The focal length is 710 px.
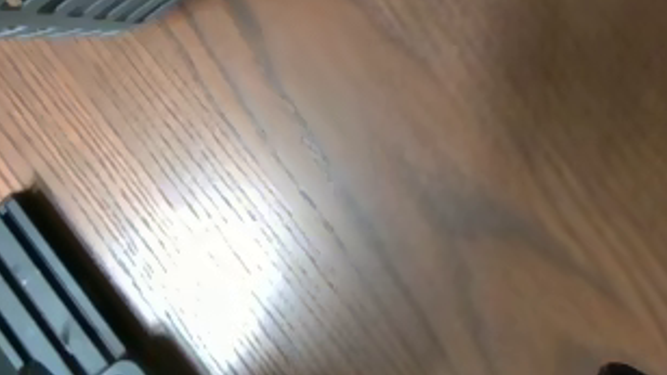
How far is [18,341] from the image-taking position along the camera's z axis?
14.22 inches

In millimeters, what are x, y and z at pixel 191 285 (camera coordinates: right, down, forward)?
(-76, 52, 371)

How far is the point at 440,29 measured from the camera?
13.64 inches

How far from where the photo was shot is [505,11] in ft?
1.126

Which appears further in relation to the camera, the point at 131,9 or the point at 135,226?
the point at 135,226

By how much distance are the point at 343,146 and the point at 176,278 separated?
113 mm

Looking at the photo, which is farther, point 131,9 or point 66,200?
point 66,200

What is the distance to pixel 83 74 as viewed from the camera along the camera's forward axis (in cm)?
36.5

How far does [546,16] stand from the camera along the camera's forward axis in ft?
1.122

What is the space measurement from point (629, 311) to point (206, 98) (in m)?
0.227

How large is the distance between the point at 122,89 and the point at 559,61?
8.59 inches

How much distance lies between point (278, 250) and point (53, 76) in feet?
0.509

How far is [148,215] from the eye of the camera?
36.9 centimetres

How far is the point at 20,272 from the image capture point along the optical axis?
35.9cm

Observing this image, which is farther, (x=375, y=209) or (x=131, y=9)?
(x=375, y=209)

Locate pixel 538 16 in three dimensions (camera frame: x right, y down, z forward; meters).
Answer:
(0.094, -0.080, 0.342)

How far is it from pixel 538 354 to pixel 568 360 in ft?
0.045

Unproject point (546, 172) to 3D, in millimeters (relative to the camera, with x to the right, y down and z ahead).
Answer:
(99, -7, 348)

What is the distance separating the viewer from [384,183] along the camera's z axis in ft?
1.168

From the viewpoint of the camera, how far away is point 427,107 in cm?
35.1

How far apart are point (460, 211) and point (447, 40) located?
83 millimetres
